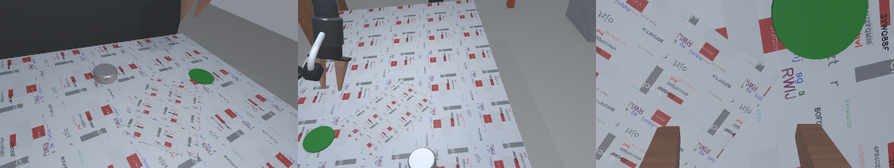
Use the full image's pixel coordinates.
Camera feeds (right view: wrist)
On which side, left or right, of the fingers is the coaster?
The coaster? right.
How far away along the pointing direction is the coaster from the gripper fingertips, in inches?
The coaster: 9.4 inches.
